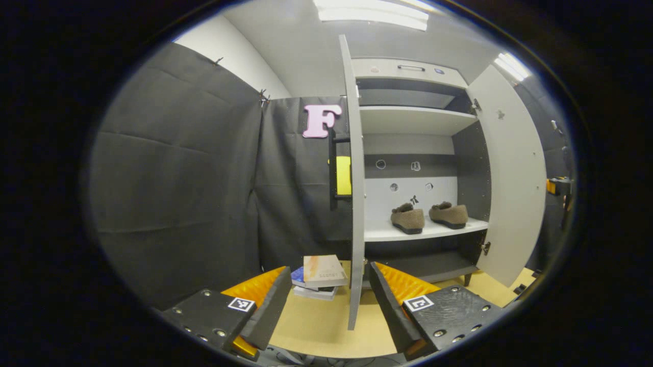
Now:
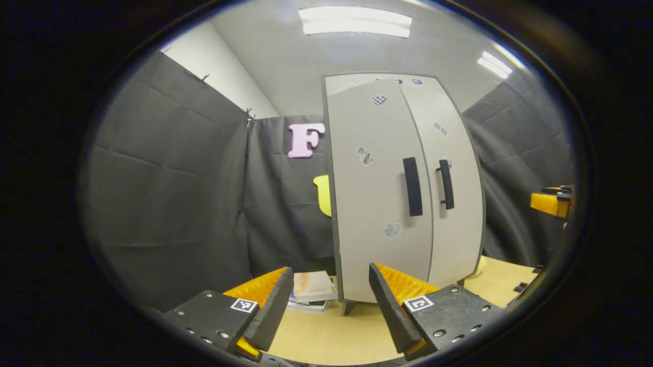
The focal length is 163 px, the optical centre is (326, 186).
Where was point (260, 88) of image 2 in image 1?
[273, 70]
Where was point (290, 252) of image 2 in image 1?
[301, 233]
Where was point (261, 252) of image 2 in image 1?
[272, 233]
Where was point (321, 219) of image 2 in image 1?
[333, 200]
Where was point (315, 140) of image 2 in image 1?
[330, 121]
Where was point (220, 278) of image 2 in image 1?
[228, 260]
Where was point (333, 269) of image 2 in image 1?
[344, 253]
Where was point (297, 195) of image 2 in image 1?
[311, 175]
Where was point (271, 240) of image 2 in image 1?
[282, 222]
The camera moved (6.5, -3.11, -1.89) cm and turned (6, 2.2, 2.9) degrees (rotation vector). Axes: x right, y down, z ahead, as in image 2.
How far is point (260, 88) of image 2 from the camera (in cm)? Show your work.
In image 1: (273, 70)
Lens distortion: too large to triangulate
Depth by eye ≈ 207.8 cm
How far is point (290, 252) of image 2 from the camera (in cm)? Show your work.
In image 1: (301, 233)
Lens distortion: too large to triangulate
Depth by eye ≈ 112.2 cm
